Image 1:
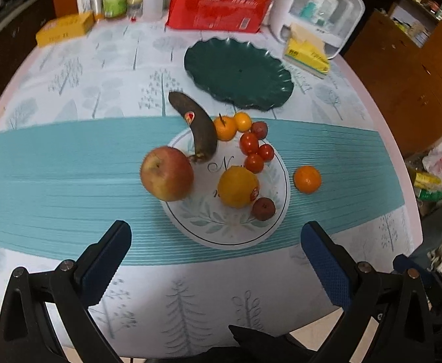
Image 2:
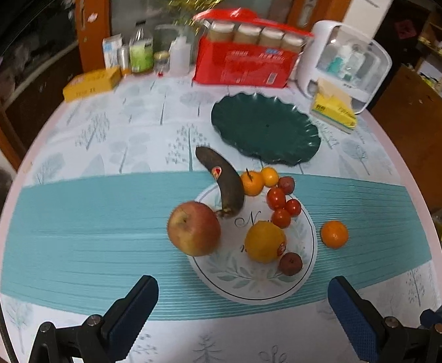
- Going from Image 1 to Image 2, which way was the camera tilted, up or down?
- Up
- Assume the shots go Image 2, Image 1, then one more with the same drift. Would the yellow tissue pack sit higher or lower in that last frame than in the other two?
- Higher
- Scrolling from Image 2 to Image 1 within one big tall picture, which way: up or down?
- Down
